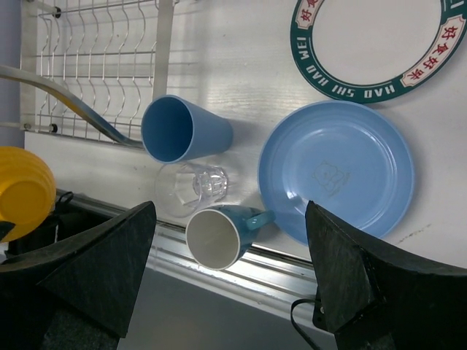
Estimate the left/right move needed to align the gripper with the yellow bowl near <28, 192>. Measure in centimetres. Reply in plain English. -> Taken left-right from the claw, the yellow bowl near <28, 192> is located 25.5 cm to the left.
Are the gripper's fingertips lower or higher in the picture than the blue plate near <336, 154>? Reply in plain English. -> In the picture, the gripper's fingertips appear lower than the blue plate near <336, 154>.
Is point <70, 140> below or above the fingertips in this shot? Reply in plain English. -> Point <70, 140> appears above the fingertips in the shot.
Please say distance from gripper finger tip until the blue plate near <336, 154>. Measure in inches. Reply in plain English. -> The gap from the gripper tips to the blue plate near <336, 154> is around 11.1 in.
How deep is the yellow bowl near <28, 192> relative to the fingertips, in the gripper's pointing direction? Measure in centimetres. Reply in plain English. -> Only counting the approach direction, the yellow bowl near <28, 192> is forward of the fingertip plane by 12.2 cm.
